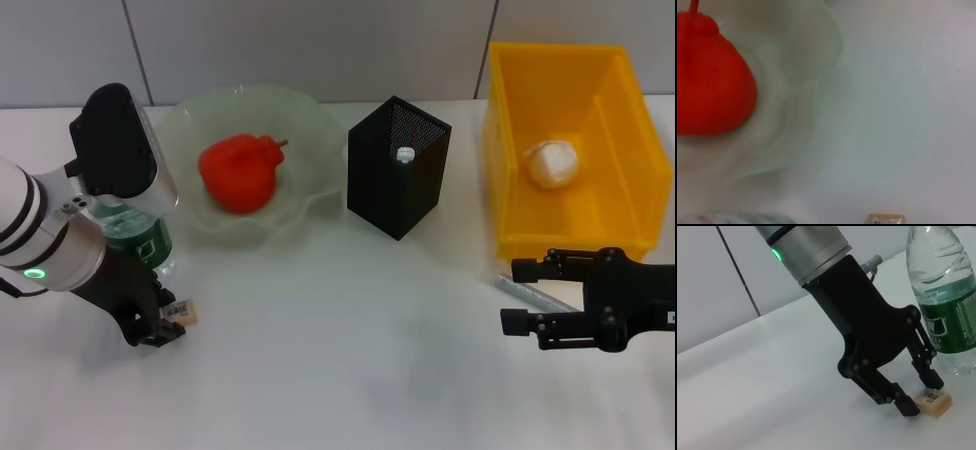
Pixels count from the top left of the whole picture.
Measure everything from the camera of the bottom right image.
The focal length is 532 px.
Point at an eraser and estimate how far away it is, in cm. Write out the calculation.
Location: (933, 402)
Opposite edges: (922, 413), (944, 391)
Apparent span = √((944 - 922)² + (413 - 391)²) = 31 px
Real span ≈ 2.8 cm
Distance = focal length · real span / apparent span = 532 · 2.8 / 31 = 48.1 cm
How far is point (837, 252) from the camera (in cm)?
41.8
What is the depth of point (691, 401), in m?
0.670
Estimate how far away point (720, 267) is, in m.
0.863
